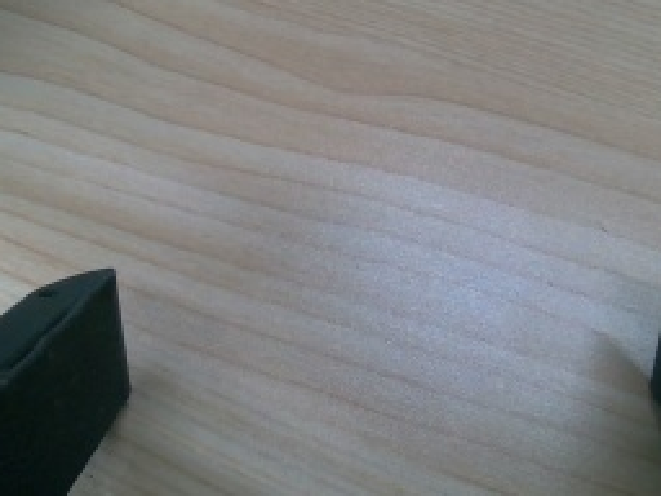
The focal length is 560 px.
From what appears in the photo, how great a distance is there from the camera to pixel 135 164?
5.49 inches

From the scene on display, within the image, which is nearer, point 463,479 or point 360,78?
point 463,479

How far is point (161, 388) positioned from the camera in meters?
0.107

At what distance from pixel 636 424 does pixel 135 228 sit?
0.116 metres

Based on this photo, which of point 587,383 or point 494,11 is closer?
point 587,383

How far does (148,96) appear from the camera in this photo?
0.487ft

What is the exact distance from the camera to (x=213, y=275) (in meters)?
0.127

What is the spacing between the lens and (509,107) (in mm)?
141

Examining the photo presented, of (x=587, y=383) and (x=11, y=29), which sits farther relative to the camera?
(x=11, y=29)

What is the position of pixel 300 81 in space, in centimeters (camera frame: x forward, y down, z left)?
(14.6, -4.3, 0.8)

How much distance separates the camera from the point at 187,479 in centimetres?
10.9

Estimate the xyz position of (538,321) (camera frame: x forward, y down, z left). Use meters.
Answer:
(0.119, 0.016, -0.044)

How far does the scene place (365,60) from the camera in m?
0.151

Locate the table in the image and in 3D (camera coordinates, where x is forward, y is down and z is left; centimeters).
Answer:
[367,133], at (14.1, -2.9, -0.9)

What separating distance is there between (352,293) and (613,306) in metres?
0.056

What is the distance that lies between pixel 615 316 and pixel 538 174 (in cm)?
3.7

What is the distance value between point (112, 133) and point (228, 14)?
49 mm

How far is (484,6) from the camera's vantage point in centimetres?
15.7
